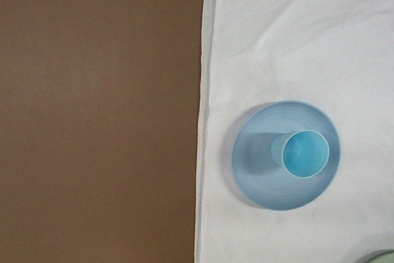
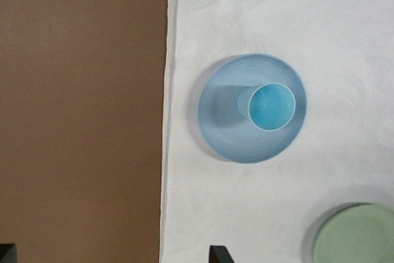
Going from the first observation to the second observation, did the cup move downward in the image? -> No
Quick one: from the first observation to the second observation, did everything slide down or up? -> Up
